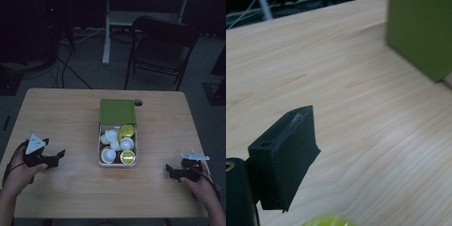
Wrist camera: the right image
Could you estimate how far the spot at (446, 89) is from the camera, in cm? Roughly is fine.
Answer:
24 cm
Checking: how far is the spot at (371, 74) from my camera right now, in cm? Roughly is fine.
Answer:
28 cm
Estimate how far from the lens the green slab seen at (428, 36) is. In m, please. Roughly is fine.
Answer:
0.23 m
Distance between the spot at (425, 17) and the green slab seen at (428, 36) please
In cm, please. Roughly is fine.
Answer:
2 cm
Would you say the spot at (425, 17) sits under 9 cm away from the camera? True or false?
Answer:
False
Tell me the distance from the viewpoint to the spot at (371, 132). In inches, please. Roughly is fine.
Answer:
8 in
